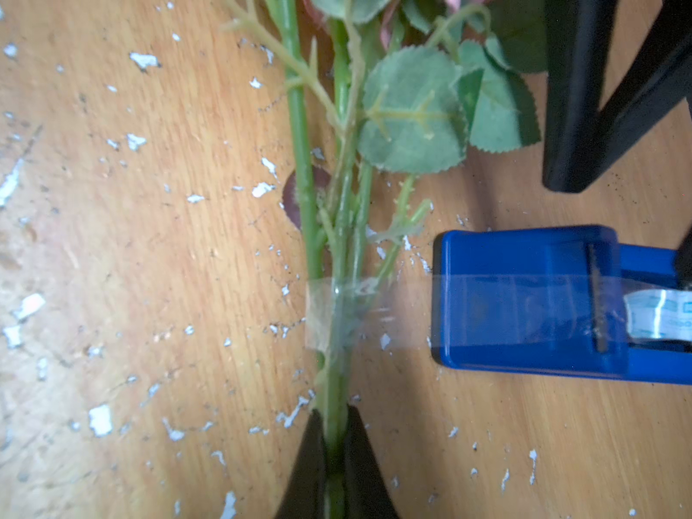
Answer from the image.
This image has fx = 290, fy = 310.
Quick sanity check: the spot at pixel [412, 236] more than 80 mm out from the camera? yes
Find the distance between the spot at pixel [136, 78] and the spot at pixel [151, 319]. [mm] Digits only. 80
Please report the distance between the lens and the spot at pixel [136, 78]. [mm] Digits only. 98
Depth to the spot at pixel [151, 319], please. [mm] Digits only. 93
what is distance of the spot at pixel [23, 277] to the camera
[mm] Digits only. 79
Who's farther from the camera here, the spot at pixel [287, 360] or the spot at pixel [84, 244]? spot at pixel [287, 360]
